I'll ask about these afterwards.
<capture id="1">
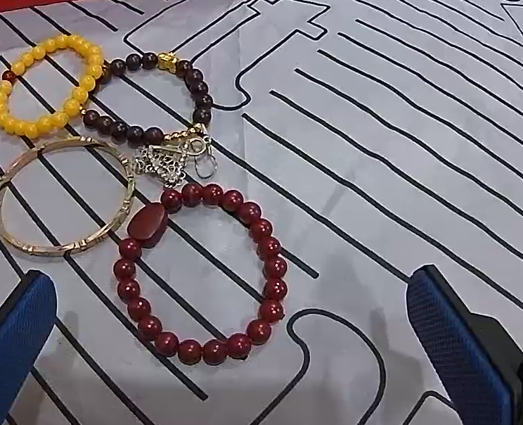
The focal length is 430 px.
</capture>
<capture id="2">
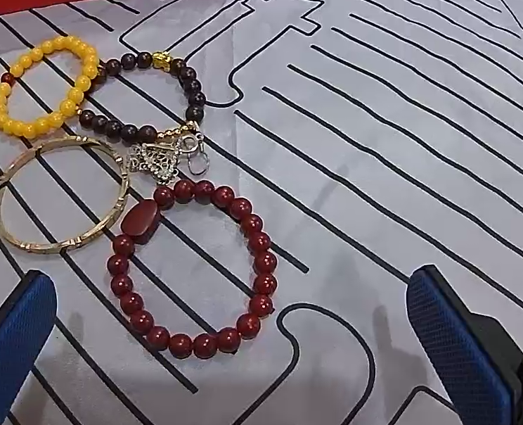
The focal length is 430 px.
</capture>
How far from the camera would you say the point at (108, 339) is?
5.4 inches from the camera.
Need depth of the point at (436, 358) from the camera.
That's 4.0 inches.
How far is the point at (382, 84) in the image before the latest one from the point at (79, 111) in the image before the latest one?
The distance is about 5.5 inches.
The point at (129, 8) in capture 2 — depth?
Its depth is about 8.7 inches.
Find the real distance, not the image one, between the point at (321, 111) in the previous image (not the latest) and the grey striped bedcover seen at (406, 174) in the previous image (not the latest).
1.8 inches or so.
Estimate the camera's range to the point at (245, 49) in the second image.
I'd estimate 8.0 inches.
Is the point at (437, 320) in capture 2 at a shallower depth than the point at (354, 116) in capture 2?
yes
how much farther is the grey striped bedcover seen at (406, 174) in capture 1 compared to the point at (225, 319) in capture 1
Around 1.1 inches deeper.
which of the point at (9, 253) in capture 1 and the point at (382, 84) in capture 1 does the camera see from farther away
The point at (382, 84) in capture 1 sits farther back.
